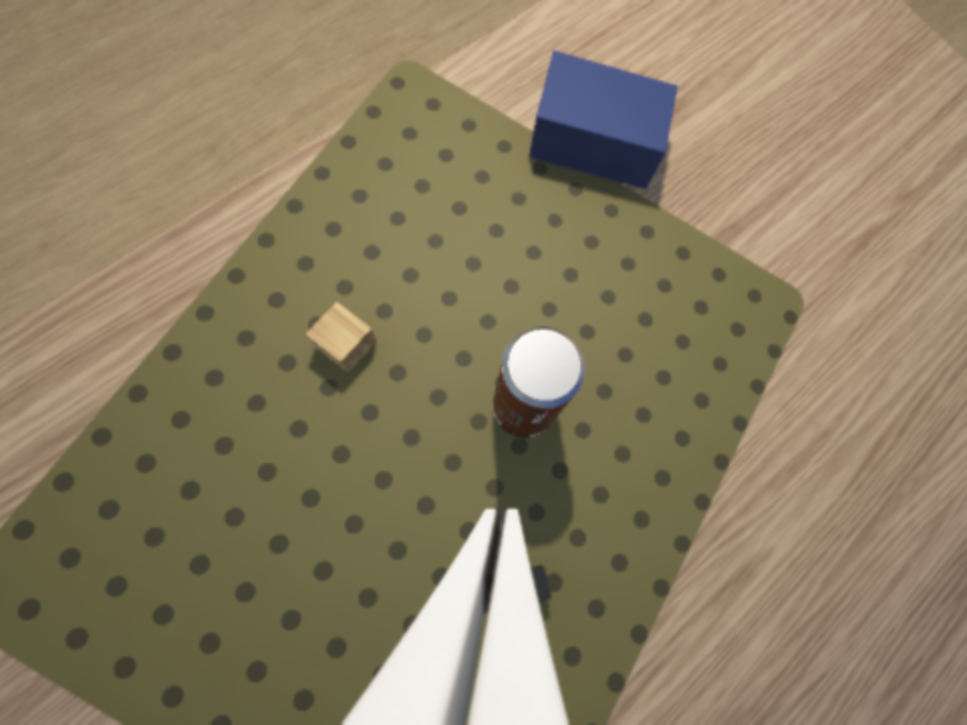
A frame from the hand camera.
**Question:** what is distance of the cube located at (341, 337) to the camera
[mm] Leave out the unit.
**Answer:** 476

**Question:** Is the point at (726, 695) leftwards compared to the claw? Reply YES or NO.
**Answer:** NO.

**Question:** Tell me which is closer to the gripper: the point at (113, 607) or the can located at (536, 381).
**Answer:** can located at (536, 381)

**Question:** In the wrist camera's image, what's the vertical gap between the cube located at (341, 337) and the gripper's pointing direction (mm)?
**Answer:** 7 up

